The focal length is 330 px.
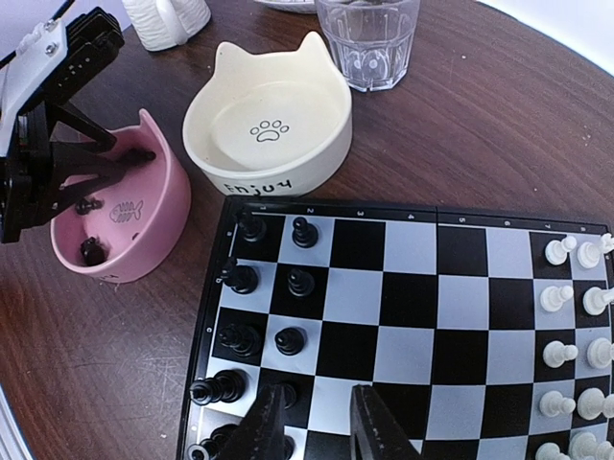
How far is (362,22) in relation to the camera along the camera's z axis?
19.5cm

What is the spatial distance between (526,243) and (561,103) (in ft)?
0.576

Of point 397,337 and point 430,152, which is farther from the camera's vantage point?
point 430,152

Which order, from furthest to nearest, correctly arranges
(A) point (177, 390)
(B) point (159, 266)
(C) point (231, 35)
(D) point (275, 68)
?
1. (C) point (231, 35)
2. (D) point (275, 68)
3. (B) point (159, 266)
4. (A) point (177, 390)

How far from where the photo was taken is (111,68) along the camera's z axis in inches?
14.37

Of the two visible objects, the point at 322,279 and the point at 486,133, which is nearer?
the point at 322,279

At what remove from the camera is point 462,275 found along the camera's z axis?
6.92 inches

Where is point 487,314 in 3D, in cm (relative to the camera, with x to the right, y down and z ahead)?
(10.1, 5.0, 16.4)

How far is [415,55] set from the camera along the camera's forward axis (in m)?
0.278

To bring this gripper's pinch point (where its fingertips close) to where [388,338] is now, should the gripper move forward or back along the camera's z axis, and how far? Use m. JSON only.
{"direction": "forward", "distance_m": 0.077}

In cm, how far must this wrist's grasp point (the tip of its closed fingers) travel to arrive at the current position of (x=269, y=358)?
8.8

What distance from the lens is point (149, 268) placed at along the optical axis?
0.221 meters

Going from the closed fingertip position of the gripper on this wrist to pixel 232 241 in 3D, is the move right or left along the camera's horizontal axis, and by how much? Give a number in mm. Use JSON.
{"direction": "left", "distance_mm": 53}

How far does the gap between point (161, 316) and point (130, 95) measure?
26.9 cm

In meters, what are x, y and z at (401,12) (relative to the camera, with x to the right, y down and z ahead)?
(0.063, -0.150, 0.188)

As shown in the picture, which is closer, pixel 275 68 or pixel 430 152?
pixel 430 152

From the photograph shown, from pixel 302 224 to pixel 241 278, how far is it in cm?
4.8

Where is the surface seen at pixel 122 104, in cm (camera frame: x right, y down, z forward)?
(-22.2, -14.4, 31.9)

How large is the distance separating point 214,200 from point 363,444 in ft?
0.677

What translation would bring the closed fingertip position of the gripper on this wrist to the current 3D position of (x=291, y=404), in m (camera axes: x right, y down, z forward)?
(-0.013, 0.041, 0.066)

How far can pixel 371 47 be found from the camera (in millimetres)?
217

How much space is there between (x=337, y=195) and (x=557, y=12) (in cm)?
37.4

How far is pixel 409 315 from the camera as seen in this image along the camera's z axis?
0.172 meters

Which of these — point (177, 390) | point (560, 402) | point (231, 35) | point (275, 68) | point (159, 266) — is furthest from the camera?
point (231, 35)

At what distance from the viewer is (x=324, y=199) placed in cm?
21.1

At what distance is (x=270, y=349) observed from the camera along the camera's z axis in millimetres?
176

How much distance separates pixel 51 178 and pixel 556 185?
350 millimetres
